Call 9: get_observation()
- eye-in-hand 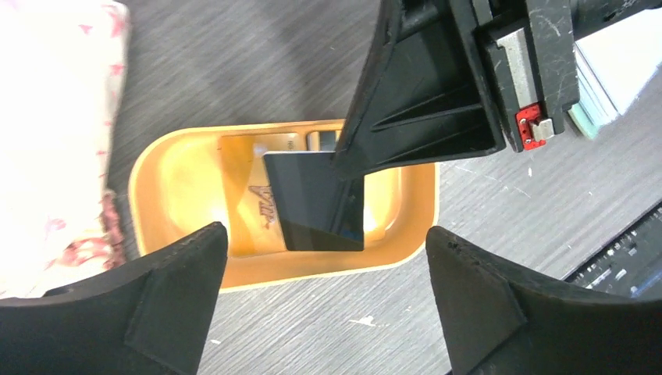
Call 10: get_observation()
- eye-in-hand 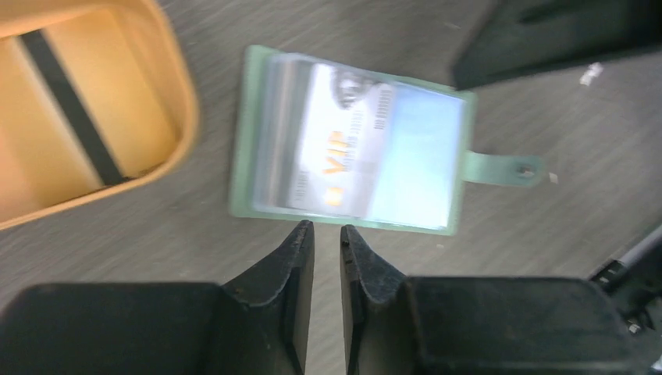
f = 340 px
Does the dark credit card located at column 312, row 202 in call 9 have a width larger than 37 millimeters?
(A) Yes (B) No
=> A
